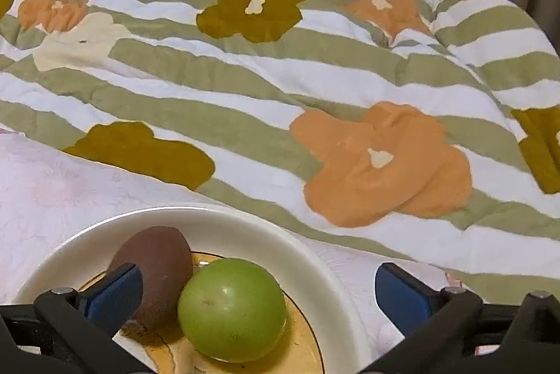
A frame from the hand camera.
The breadth of the green fruit located at (230, 311) is about 52 mm.
Of the green fruit located at (230, 311) and the brown fruit located at (160, 251), the one nearer the lens is the green fruit.
Between the white plate and the blanket located at (404, 124), the one that comes first in depth is the white plate.
